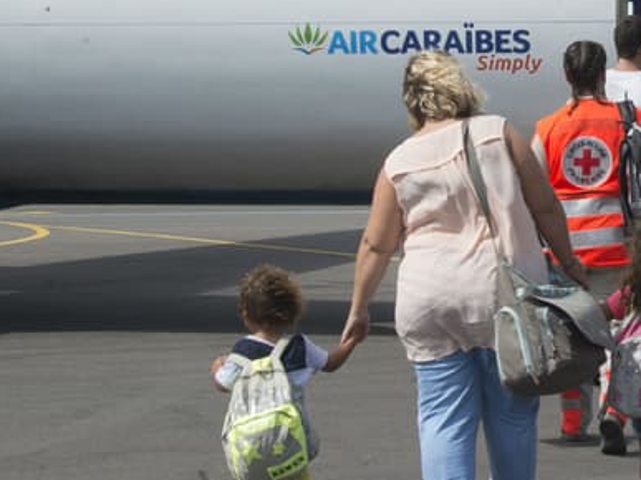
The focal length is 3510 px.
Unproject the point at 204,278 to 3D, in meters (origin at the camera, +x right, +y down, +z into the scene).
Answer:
(-1.29, 0.43, 39.11)

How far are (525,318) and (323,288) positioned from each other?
76.9 feet

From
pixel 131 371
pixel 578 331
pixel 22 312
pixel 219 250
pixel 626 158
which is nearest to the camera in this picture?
pixel 578 331

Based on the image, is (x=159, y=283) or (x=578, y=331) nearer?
(x=578, y=331)

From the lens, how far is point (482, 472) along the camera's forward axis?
58.0ft

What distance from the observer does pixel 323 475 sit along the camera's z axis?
17.6 m

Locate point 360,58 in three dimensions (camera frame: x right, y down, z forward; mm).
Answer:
(300, -1369, 26493)

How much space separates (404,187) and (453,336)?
67cm

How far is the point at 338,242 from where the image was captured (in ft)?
163

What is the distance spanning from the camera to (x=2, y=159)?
2862 centimetres

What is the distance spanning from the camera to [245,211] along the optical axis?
6368 centimetres

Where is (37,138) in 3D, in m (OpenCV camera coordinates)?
(-2.26, -0.81, 28.11)

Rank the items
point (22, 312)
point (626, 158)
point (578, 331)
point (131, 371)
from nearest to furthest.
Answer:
point (578, 331) < point (626, 158) < point (131, 371) < point (22, 312)

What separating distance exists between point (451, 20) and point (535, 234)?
1179cm

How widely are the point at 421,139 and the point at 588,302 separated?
1.02 meters

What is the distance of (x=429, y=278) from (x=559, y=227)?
639 millimetres

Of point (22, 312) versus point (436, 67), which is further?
point (22, 312)

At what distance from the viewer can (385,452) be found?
18.7 metres

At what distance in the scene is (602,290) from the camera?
58.7 ft

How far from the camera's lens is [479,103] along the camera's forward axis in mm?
14496

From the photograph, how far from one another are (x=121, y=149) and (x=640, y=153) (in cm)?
1048

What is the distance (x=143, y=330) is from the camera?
2935 cm

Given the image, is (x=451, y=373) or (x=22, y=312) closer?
(x=451, y=373)
